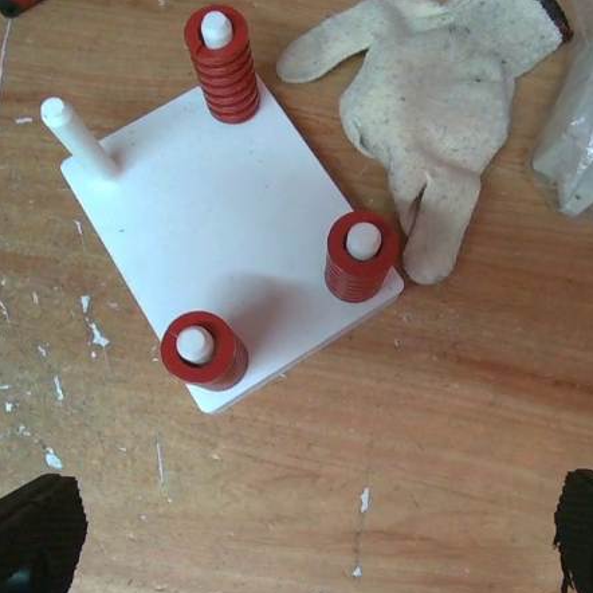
Straight-line range from the fingertips to the work glove: 235 millimetres.
Compared with the jaws, the white base plate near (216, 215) is off to the left.
The forward distance from the fingertips along the gripper's pointing direction to the large red spring near (226, 70) is 198 millimetres.
Relative to the gripper, the large red spring near (226, 70) is on the left.
